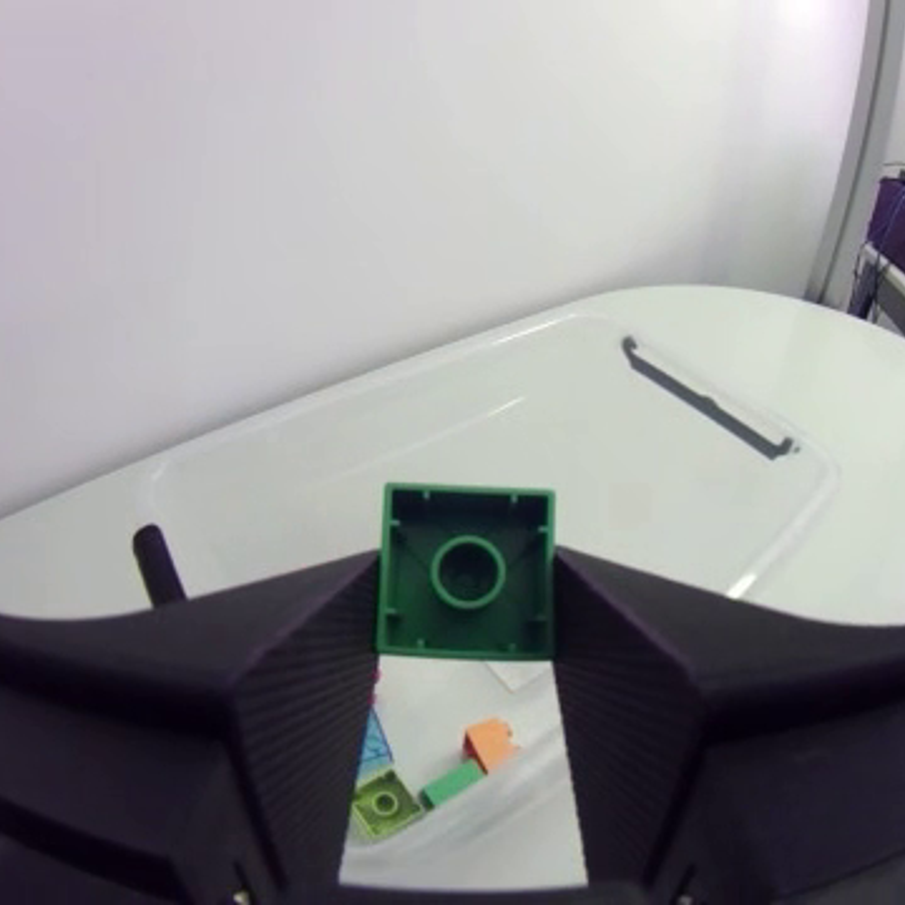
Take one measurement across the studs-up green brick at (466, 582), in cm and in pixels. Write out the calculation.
Physical span: about 3.1 cm
Endpoints: (464, 658), (470, 490)
Apparent span = sqrt((470 - 464)^2 + (658 - 490)^2) = 168 px
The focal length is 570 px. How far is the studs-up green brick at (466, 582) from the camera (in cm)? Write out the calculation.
Depth = focal length * physical span / apparent span = 570 * 3.1 / 168 = 10.5 cm
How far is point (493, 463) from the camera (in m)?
0.34
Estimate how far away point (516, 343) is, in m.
0.31
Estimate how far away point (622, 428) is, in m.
0.35
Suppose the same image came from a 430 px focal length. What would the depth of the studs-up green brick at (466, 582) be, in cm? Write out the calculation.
Depth = focal length * physical span / apparent span = 430 * 3.1 / 168 = 7.9 cm
